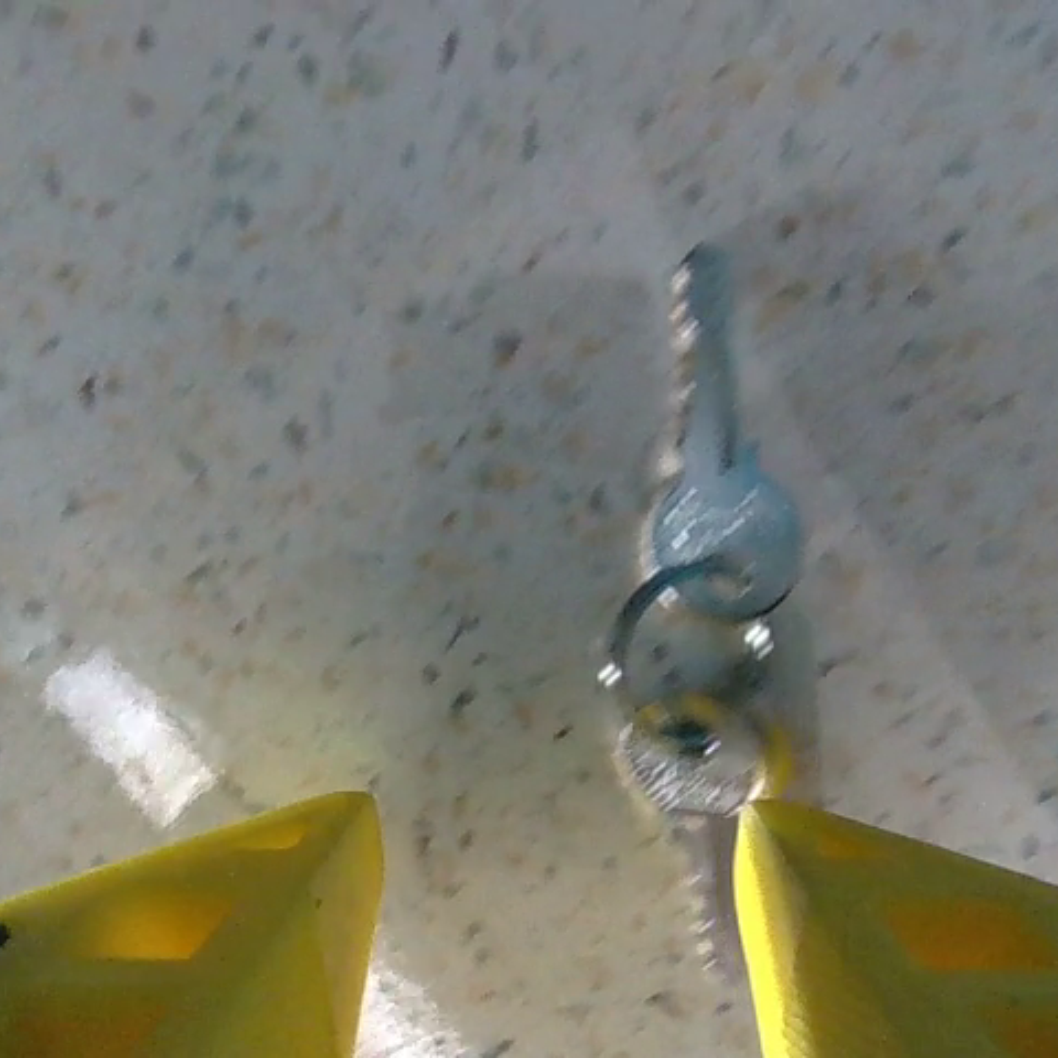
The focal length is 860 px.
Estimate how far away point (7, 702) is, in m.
0.10
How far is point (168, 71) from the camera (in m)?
0.09
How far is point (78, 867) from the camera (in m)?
0.10
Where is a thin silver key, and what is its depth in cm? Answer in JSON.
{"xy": [724, 508], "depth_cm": 9.6}
